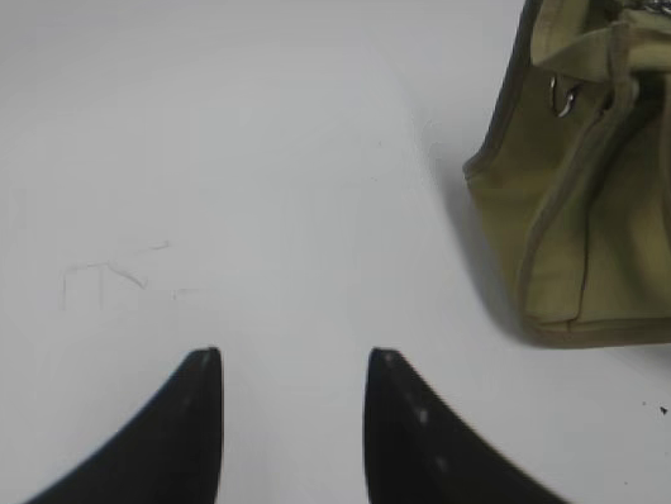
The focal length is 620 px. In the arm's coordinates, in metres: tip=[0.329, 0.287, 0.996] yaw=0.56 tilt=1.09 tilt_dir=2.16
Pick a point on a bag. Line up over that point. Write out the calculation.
Bag: at (584, 172)
Going straight down, the gripper lands: below the picture
Gap right in the picture ≈ 0.148 m
Gap up in the picture ≈ 0.187 m
Picture right, in the arm's axes = (cos(yaw), sin(yaw)) = (cos(0.56), sin(0.56)) = (0.847, 0.531)
Picture up, in the arm's axes = (-sin(yaw), cos(yaw)) = (-0.531, 0.847)
Move = gap right × picture right + gap up × picture up = 0.148 × (0.847, 0.531) + 0.187 × (-0.531, 0.847) = (0.026, 0.237) m
Target = tip + move = (0.329, 0.287) + (0.026, 0.237) = (0.355, 0.524) m
Distance to move = √(0.026² + 0.237²) = 0.238 m
Lined up to begin with (within 0.02 m)? 0.238 ≥ 0.02, so no
